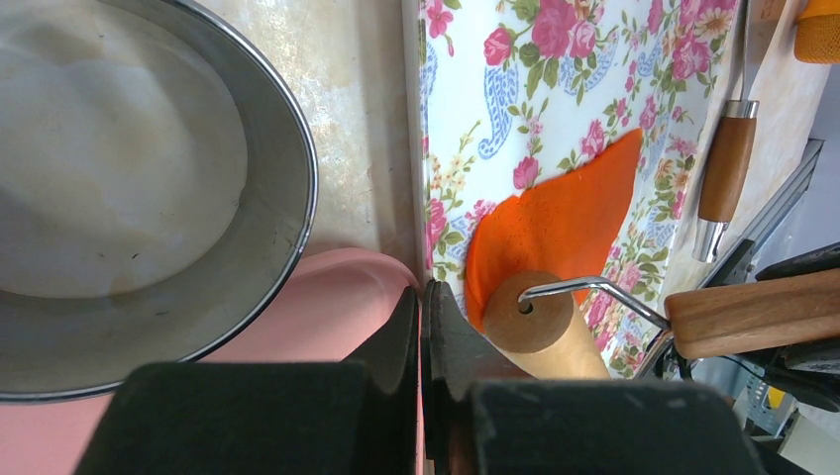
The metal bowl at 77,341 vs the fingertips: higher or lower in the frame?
Lower.
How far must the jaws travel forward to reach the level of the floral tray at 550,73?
7.9 cm.
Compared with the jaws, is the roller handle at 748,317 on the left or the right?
Right.
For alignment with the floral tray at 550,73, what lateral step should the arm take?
Right: 4.9 cm.
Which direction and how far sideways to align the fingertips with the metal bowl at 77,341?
Left: 7.7 cm.
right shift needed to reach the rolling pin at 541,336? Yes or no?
Yes.
